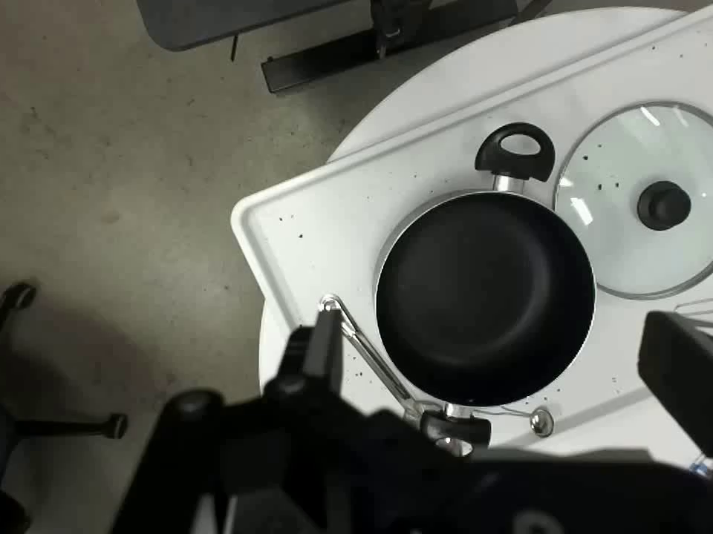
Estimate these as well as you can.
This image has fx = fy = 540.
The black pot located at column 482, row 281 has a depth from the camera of 69 cm.
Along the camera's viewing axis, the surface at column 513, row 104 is 65 cm out.
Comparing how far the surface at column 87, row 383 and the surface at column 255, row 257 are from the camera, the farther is the surface at column 87, row 383.
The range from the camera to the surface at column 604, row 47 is 64 cm.
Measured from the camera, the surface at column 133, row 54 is 138 cm away.
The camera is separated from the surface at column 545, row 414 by 73 cm.
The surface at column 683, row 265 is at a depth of 69 cm.
